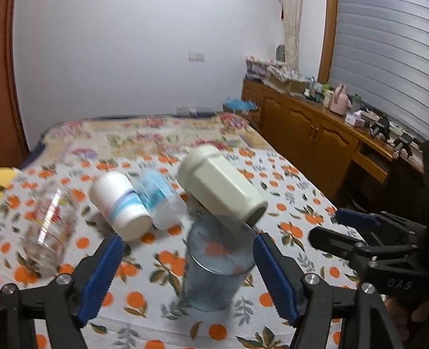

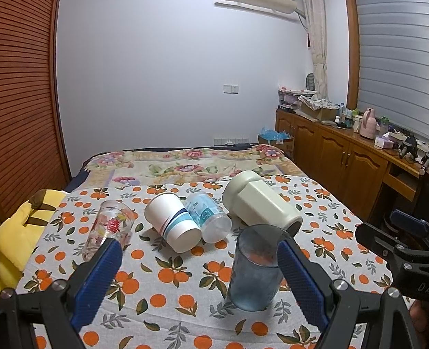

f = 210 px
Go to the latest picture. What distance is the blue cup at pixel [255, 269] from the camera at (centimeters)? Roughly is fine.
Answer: About 19 cm
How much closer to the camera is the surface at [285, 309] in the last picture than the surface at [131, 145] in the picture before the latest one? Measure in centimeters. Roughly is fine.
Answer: 82 cm
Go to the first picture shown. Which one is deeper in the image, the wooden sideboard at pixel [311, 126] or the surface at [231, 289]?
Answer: The wooden sideboard at pixel [311, 126]
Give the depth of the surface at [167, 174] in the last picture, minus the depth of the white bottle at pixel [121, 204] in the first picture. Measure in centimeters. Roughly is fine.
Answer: 93 cm
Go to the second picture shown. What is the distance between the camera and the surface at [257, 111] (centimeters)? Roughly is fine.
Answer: About 239 cm
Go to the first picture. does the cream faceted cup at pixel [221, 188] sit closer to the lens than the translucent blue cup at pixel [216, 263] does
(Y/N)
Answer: N
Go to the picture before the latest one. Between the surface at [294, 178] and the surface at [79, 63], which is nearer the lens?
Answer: The surface at [294, 178]
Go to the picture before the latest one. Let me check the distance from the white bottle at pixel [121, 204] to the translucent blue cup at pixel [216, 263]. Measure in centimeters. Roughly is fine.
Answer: About 16 cm
